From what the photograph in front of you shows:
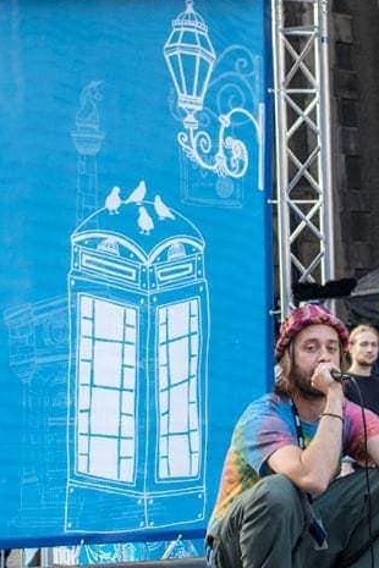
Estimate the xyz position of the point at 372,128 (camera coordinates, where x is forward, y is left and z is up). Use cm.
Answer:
(1996, -217, 184)

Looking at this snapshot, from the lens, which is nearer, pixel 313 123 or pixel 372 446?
pixel 372 446

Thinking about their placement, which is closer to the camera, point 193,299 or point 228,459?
point 228,459

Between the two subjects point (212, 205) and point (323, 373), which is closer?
point (323, 373)

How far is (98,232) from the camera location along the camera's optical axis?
31.1 feet

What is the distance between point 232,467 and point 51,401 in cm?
388

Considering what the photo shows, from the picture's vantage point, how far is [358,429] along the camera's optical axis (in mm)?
5530

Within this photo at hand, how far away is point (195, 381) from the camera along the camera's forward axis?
969 centimetres

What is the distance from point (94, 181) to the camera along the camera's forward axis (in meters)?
9.52

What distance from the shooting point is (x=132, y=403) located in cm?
948

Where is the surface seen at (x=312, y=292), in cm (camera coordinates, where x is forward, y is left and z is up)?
(613, -45, -3)

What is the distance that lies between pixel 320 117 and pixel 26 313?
7.82 feet

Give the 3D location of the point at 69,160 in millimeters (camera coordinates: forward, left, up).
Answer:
(9461, 681, 698)

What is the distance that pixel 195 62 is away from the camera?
391 inches

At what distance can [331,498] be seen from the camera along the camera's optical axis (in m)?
5.53

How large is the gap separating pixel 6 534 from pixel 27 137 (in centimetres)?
220

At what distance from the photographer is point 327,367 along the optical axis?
5382mm

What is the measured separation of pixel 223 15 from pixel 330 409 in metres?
5.20

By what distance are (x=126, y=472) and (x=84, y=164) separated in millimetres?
1759

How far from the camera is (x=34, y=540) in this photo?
30.2 ft

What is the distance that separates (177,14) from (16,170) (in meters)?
1.45
